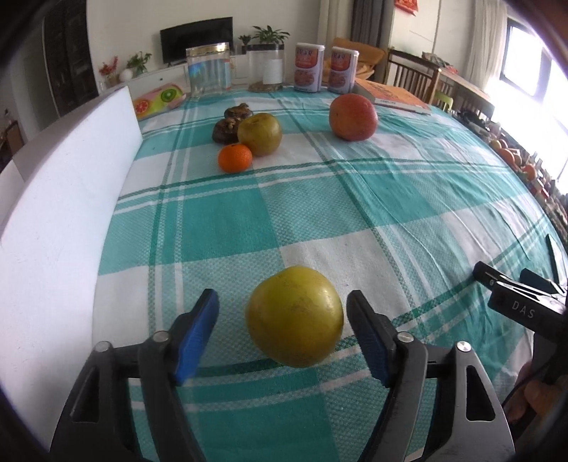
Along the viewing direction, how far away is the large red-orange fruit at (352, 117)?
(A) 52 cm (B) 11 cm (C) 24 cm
C

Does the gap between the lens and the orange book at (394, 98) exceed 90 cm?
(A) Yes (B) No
B

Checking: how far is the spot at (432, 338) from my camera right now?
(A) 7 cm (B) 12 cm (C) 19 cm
B

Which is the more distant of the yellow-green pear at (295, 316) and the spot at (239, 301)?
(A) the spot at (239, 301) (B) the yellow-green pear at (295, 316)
A

